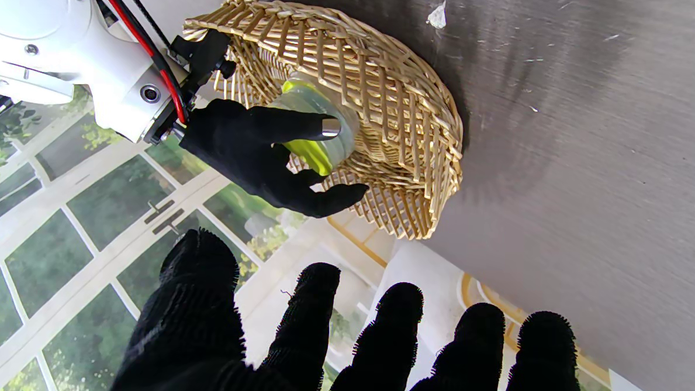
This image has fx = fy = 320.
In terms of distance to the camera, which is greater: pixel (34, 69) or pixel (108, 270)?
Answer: pixel (108, 270)
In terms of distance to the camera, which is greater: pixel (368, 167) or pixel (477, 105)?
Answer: pixel (368, 167)
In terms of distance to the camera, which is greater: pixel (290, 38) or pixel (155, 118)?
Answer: pixel (155, 118)
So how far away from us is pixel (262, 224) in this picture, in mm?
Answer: 646 millimeters
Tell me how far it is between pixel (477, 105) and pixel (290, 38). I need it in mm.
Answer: 134 millimeters
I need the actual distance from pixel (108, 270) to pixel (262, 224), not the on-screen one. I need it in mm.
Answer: 342 millimeters
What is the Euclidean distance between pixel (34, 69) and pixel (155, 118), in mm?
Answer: 72 millimeters
